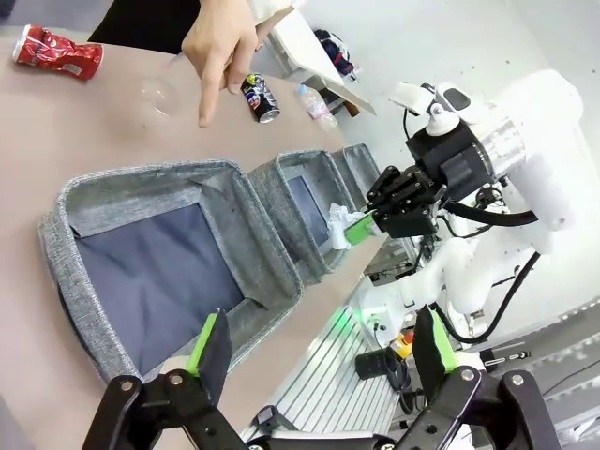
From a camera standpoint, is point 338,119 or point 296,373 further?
point 338,119

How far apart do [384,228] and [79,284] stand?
1.007 ft

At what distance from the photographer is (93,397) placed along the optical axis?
0.824 ft

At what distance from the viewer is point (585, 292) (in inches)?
115.33

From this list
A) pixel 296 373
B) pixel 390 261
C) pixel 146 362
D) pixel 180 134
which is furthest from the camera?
pixel 390 261

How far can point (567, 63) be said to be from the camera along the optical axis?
2.055 m

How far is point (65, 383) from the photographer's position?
0.234 metres

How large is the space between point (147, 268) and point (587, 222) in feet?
13.145

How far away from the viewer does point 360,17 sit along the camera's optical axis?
10.588 ft

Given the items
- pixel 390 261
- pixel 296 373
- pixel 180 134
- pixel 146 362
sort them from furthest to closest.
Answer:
pixel 390 261 > pixel 296 373 > pixel 180 134 > pixel 146 362

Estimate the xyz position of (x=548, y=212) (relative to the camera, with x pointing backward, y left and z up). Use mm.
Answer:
(-358, -314, 25)

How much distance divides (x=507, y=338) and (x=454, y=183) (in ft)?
13.447

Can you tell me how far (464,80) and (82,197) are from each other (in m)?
3.704

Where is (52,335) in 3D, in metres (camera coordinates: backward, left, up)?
(-0.244, 0.234, -0.096)

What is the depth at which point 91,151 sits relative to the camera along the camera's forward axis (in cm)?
35.5

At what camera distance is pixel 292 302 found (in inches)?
17.90

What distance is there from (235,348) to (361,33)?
3.825 m

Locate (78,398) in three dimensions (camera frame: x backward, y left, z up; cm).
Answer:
(-23.8, 20.9, -15.4)

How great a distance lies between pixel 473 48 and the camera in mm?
2890

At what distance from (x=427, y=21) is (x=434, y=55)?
0.403m

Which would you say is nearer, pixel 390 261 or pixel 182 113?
pixel 182 113

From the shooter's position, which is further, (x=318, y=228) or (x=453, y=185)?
(x=318, y=228)

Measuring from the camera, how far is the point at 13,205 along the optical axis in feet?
0.819
